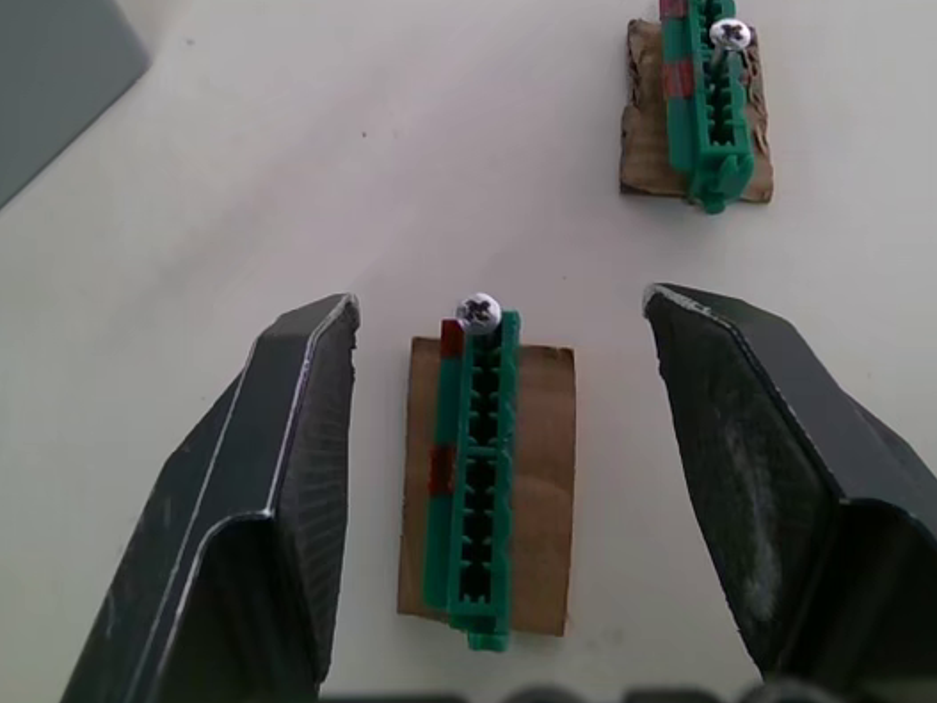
### How far does the camera sit from the green terminal block at [470, 460]?
(A) 19 mm
(B) 101 mm
(C) 58 mm
(D) 33 mm
B

### Determine the length of the green terminal block at [470, 460].
(A) 42 mm
(B) 66 mm
(C) 104 mm
(D) 27 mm
A

